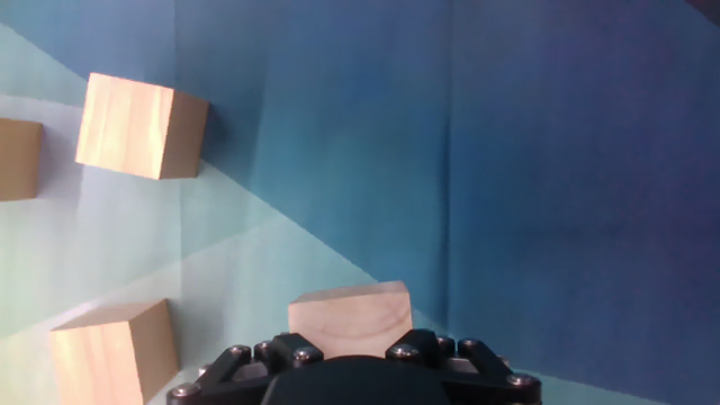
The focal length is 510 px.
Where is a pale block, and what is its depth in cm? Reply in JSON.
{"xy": [20, 133], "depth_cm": 37.6}
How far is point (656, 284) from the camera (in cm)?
37.4
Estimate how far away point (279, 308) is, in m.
0.389
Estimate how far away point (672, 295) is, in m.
0.374
